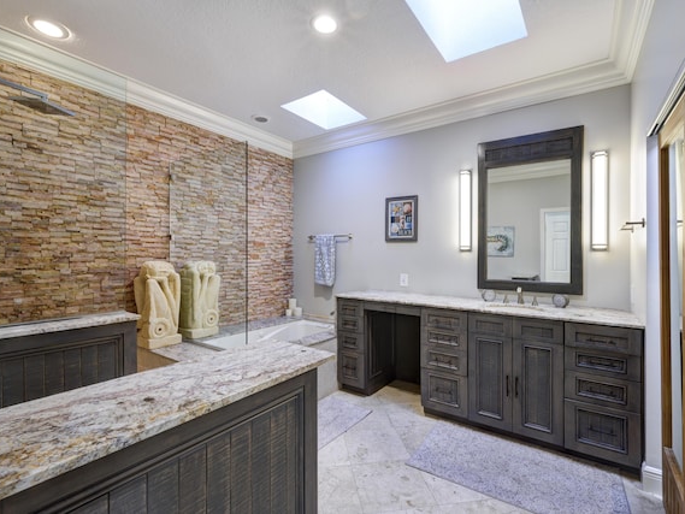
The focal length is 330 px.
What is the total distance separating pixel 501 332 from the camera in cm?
238

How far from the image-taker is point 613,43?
2.18 m

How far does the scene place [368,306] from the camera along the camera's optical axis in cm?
303

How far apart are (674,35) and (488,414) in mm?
2347

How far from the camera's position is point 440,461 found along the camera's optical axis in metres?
2.16

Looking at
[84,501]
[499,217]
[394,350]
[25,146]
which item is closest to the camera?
[84,501]

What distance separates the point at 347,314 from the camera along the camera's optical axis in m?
3.17

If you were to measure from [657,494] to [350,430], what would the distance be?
1.83 metres

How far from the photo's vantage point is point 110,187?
217cm

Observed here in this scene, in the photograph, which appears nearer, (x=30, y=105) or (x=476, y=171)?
(x=30, y=105)

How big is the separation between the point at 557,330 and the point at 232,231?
2.72 m

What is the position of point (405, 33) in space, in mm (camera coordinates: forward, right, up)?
(2111, 398, 1417)

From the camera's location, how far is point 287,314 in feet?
14.1

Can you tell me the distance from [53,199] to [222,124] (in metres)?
2.07

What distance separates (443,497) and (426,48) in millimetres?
2780

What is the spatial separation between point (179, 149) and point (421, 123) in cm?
239

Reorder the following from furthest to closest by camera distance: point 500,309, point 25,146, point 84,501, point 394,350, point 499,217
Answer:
point 394,350
point 499,217
point 500,309
point 25,146
point 84,501

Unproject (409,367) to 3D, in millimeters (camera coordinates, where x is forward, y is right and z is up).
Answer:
(3448, 700, -1145)

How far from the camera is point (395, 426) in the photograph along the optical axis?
261 cm

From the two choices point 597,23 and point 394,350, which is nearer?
point 597,23

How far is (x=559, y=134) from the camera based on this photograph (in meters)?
2.63

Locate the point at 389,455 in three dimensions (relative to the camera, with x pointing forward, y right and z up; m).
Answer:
(2.25, 0.32, -1.34)
